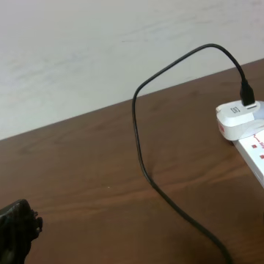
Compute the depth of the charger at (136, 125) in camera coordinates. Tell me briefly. The camera is separated from the charger at (136, 125) by 48.6cm.
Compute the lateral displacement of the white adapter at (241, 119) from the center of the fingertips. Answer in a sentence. The horizontal offset in the image from the tool tip to the white adapter at (241, 119) is 12.6cm right.
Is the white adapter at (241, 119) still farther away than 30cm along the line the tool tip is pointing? no
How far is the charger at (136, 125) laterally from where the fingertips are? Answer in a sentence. The lateral shift required before the jaws line up with the charger at (136, 125) is 2.1cm left.
